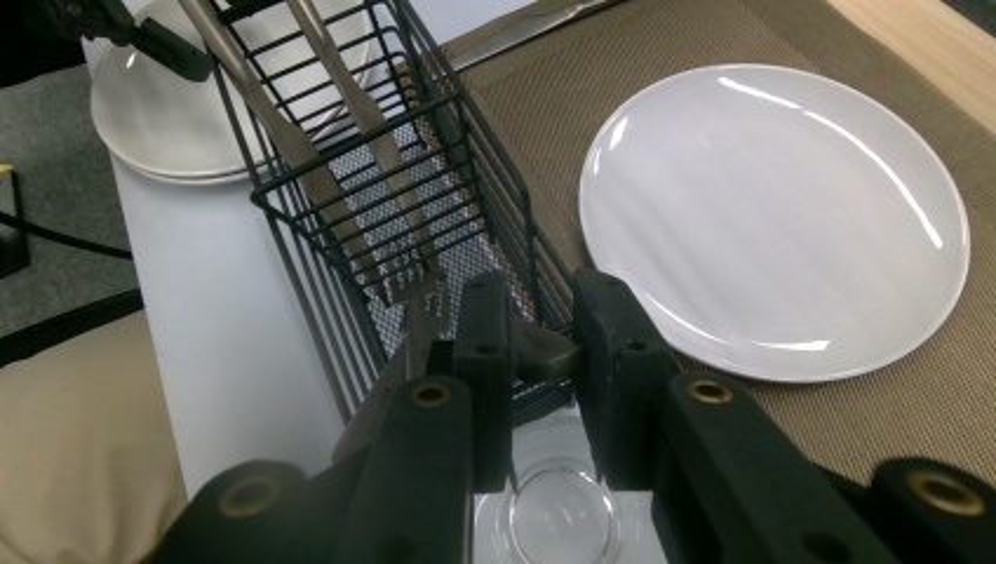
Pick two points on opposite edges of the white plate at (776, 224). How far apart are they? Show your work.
Actual size ≈ 20.1 cm
Edge pixels: (645, 89), (907, 352)
Size in the image = sqrt((907 - 645)^2 + (352 - 89)^2) = 371 px
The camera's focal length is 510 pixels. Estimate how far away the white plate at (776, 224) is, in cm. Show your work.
Distance = focal length * actual size / size in the image = 510 * 20.1 / 371 = 27.6 cm
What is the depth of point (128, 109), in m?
0.357
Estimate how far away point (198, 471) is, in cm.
26.9
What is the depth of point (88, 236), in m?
1.172
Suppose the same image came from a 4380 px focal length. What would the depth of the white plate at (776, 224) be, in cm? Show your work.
Distance = focal length * actual size / size in the image = 4380 * 20.1 / 371 = 237.3 cm
